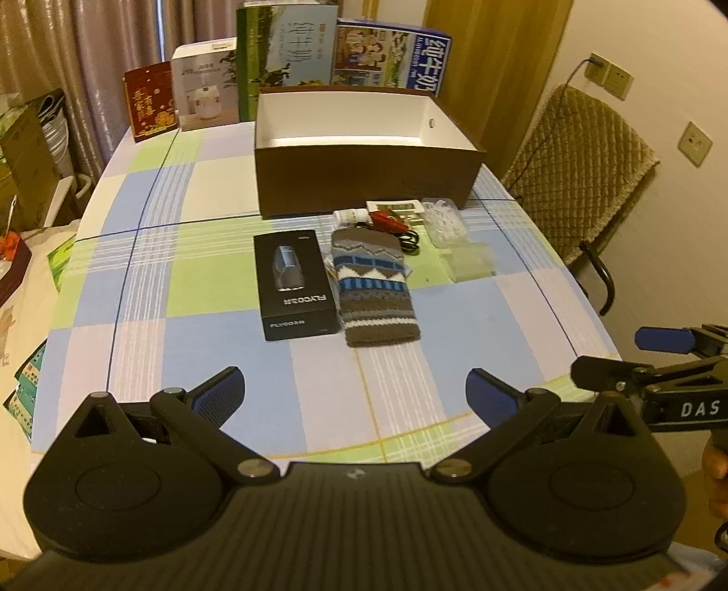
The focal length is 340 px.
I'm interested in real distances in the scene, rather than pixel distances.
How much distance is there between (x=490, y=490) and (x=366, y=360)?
1.042ft

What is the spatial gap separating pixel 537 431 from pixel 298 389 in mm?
291

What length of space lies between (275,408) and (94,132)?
1706 millimetres

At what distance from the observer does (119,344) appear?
33.0cm

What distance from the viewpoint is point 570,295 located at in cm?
46.5

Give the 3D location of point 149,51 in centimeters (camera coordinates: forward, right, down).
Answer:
(101.9, -91.1, -105.6)

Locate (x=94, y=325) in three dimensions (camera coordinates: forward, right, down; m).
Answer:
(0.337, -0.331, 0.046)

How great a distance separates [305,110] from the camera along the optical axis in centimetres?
58.9

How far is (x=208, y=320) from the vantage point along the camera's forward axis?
0.37 m

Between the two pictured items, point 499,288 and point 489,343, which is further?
point 499,288

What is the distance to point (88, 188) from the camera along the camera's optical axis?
122.8 centimetres

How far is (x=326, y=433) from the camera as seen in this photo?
31.1 cm

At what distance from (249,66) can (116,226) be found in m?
0.41

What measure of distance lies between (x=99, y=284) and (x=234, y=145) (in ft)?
1.24

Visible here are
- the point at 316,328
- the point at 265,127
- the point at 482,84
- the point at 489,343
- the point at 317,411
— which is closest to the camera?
the point at 317,411

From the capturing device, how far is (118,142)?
50.51 inches

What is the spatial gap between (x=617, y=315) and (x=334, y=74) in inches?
41.45

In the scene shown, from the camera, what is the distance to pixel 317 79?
2.082ft

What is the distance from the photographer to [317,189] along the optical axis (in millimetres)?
465

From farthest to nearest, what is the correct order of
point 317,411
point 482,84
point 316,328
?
point 482,84, point 316,328, point 317,411

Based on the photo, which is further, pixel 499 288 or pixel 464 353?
pixel 499 288

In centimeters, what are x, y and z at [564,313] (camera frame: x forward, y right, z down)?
(44.2, 31.6, 3.8)

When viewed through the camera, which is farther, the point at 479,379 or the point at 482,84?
the point at 482,84
